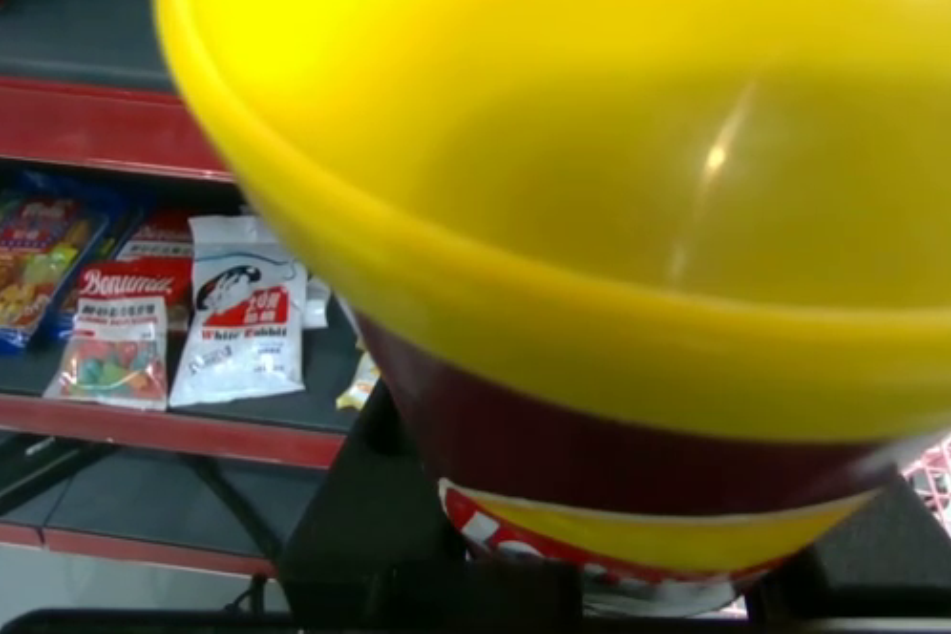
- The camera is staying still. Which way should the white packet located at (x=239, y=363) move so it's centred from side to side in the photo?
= right
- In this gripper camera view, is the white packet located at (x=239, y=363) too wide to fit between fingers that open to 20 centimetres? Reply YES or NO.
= NO
